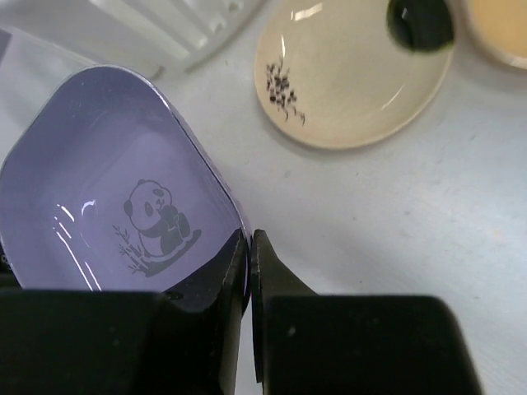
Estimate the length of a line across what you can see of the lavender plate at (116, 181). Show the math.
True size ≈ 12.6 cm
Edges: (7, 258), (188, 136)
Size in the image = √((188 − 7)² + (258 − 136)²) = 218 px
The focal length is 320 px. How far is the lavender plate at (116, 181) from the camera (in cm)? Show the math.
Depth = focal length × true size ÷ size in the image = 320 × 12.6 ÷ 218 = 18.5 cm
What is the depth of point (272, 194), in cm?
27.7
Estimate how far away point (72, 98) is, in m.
0.163
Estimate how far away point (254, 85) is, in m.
0.293
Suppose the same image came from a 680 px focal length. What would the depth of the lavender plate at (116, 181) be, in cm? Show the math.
Depth = focal length × true size ÷ size in the image = 680 × 12.6 ÷ 218 = 39.3 cm
